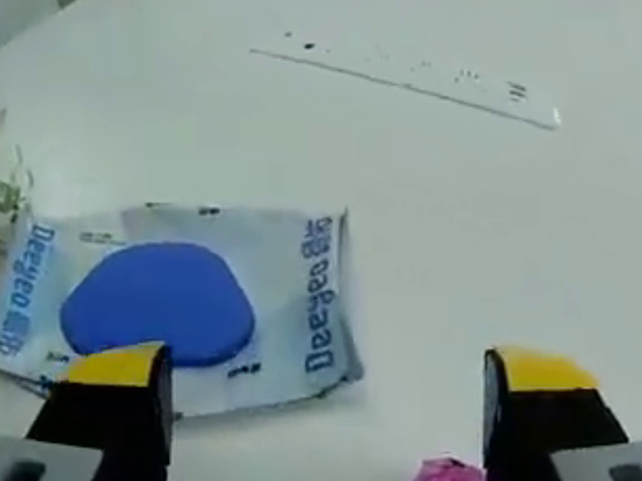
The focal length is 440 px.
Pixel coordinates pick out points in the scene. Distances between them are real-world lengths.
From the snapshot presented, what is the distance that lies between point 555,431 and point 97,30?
2.048 feet

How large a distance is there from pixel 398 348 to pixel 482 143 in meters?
0.164

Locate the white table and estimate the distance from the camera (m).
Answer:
(640, 193), 0.246 m

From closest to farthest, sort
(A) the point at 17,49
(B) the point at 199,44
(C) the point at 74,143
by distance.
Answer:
(C) the point at 74,143 < (B) the point at 199,44 < (A) the point at 17,49

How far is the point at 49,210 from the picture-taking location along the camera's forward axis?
0.934 ft

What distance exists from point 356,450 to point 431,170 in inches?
7.09

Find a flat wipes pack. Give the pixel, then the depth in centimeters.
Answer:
(168, 306), 22.0 centimeters

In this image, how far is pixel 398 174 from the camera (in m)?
0.280

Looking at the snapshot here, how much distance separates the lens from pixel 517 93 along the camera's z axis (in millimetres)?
324

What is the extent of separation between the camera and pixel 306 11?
1.470 ft

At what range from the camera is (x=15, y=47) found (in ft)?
1.665

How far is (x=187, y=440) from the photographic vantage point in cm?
18.6

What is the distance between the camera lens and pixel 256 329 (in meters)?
0.214

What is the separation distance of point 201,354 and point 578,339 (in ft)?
0.613

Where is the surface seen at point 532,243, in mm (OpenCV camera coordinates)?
(121, 6, 236)

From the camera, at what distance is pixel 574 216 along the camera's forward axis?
243mm

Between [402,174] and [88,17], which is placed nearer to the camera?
[402,174]

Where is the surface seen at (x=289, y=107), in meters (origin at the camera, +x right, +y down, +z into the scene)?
(-0.025, -0.103, 0.333)

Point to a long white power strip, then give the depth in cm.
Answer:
(406, 70), 35.3 cm

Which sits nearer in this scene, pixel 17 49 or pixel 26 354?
pixel 26 354
